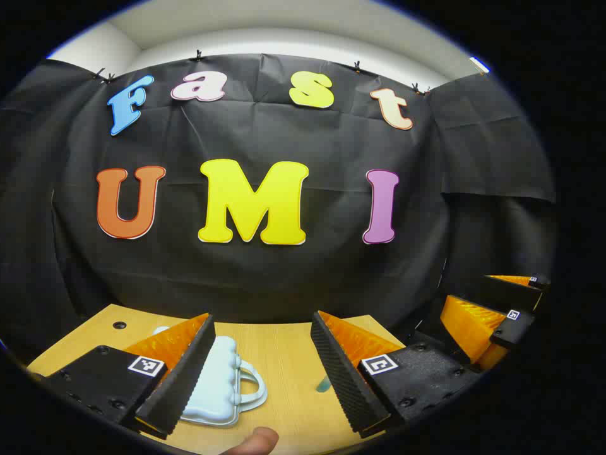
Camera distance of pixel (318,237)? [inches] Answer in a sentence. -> Pixel (318,237) has a depth from the camera of 24.7 in.
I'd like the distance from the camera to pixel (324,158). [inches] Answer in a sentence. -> From the viewpoint of this photo, pixel (324,158) is 25.2 in away.
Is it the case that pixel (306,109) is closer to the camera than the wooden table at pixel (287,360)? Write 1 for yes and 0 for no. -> 0
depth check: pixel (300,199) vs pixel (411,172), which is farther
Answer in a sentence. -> Checking pixel (300,199) against pixel (411,172), the farther from the camera turns out to be pixel (411,172).
